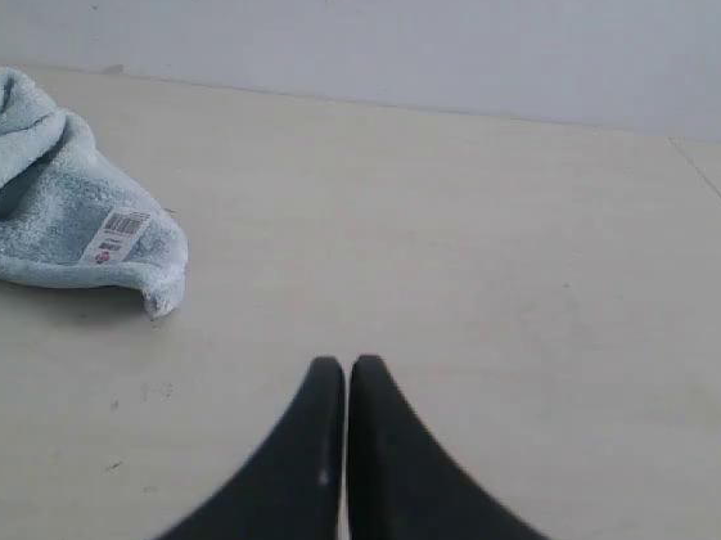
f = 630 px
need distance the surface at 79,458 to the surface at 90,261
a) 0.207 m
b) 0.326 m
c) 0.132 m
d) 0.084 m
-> c
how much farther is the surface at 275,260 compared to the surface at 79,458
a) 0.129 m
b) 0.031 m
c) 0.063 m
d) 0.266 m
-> a
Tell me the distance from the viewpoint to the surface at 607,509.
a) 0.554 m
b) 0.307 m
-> b
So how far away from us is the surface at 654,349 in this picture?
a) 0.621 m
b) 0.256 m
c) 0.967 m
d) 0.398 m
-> d
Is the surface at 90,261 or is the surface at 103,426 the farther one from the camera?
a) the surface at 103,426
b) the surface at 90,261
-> b
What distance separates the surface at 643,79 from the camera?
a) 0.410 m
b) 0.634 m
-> b
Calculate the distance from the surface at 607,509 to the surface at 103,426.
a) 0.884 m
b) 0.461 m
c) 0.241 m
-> c
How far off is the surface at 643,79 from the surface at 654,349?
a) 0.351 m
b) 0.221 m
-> a
